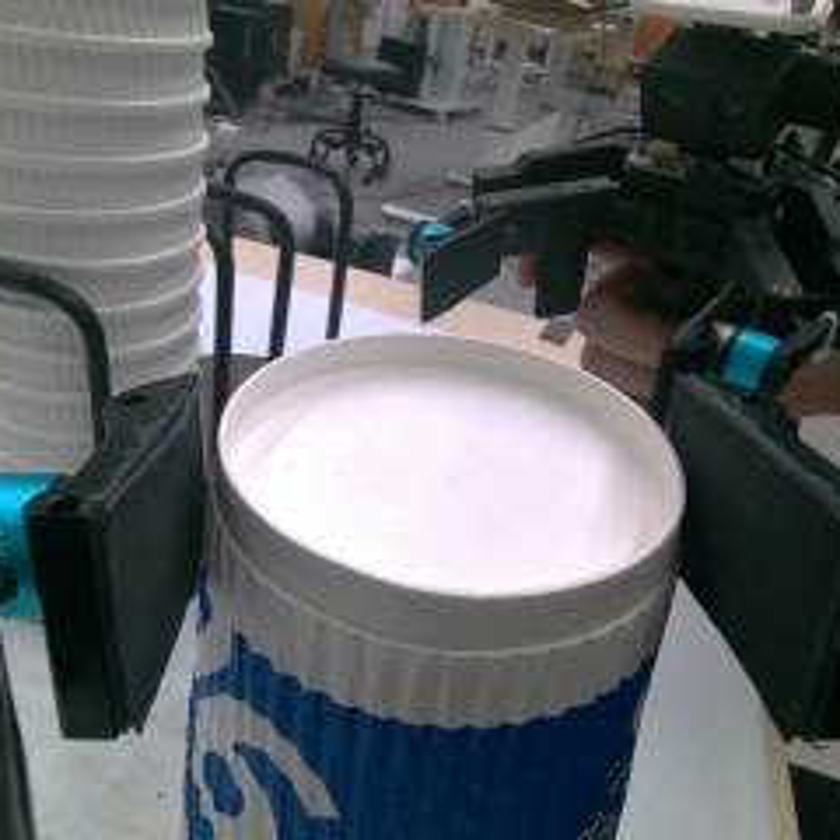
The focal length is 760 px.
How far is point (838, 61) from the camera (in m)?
0.206
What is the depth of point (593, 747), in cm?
8.3
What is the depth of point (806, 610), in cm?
7.4
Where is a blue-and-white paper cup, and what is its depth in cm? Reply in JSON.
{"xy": [337, 680], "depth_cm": 7.7}
